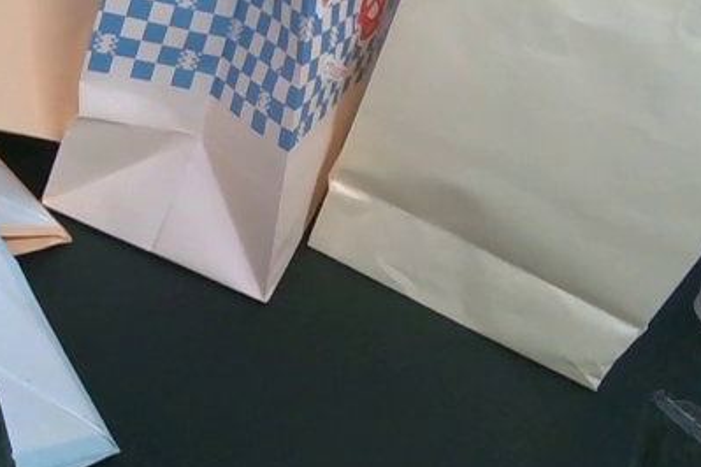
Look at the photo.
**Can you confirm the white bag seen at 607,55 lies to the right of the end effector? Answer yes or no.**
Yes

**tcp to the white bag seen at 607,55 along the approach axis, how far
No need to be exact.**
Around 11 inches forward.

